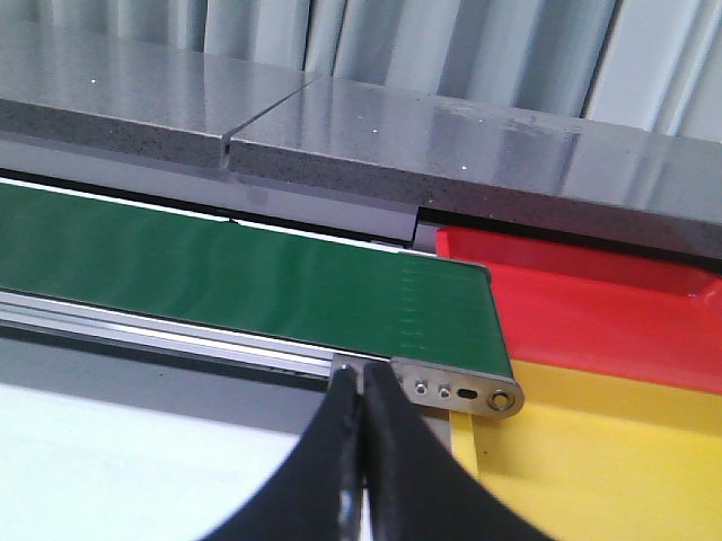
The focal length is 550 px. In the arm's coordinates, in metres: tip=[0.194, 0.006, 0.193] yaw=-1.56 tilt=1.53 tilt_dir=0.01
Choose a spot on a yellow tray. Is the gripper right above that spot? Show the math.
Yellow tray: at (605, 457)
Going straight down, the gripper lands: below the image
Gap right in the image ≈ 0.170 m
Gap up in the image ≈ 0.194 m
Image right, in the arm's axes = (cos(yaw), sin(yaw)) = (cos(-1.56), sin(-1.56)) = (0.011, -1.000)
Image up, in the arm's axes = (-sin(yaw), cos(yaw)) = (1.000, 0.011)
Move = gap right * image right + gap up * image up = 0.170 * (0.011, -1.000) + 0.194 * (1.000, 0.011) = (0.196, -0.168) m
Goal = tip + move = (0.194, 0.006) + (0.196, -0.168) = (0.390, -0.162) m
Distance to move = sqrt(0.196^2 + (-0.168)^2) = 0.258 m
Lined up (within 0.02 m)? 0.258 >= 0.02, so no
